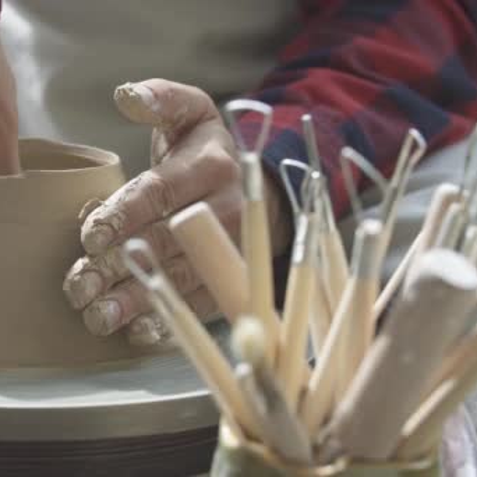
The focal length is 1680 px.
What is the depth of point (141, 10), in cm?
113.5
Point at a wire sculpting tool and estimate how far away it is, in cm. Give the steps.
Location: (299, 285)
Opposite edges: (293, 407), (304, 165)
Size in pixels = √((304 - 293)² + (407 - 165)²) = 242 px
Physical size ≈ 8.8 cm
Depth = focal length · physical size / size in pixels = 1680 · 8.8 / 242 = 61.1 cm
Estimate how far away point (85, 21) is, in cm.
114.2
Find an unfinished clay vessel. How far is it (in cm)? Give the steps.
Location: (25, 265)
Opposite edges: (0, 366), (59, 142)
Size in pixels = √((59 - 0)² + (366 - 142)²) = 232 px
Physical size ≈ 11.7 cm
Depth = focal length · physical size / size in pixels = 1680 · 11.7 / 232 = 84.7 cm
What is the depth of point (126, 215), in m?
0.844
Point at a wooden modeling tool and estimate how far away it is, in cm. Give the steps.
Location: (255, 216)
Opposite edges: (244, 99), (269, 350)
Size in pixels = √((269 - 244)² + (350 - 99)²) = 252 px
Physical size ≈ 9.1 cm
Depth = focal length · physical size / size in pixels = 1680 · 9.1 / 252 = 60.7 cm
